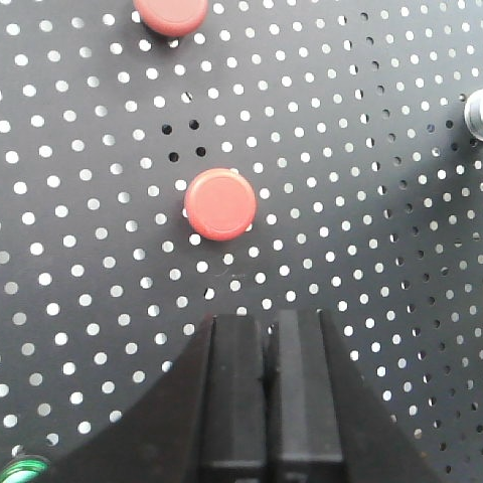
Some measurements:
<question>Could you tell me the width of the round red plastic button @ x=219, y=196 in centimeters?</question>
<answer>Close to 3.8 cm.</answer>
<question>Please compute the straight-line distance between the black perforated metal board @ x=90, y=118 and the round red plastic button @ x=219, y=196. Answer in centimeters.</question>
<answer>Somewhere around 8.2 cm.</answer>
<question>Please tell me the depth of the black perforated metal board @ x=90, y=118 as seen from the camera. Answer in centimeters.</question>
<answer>It's roughly 26.6 cm from the lens.</answer>
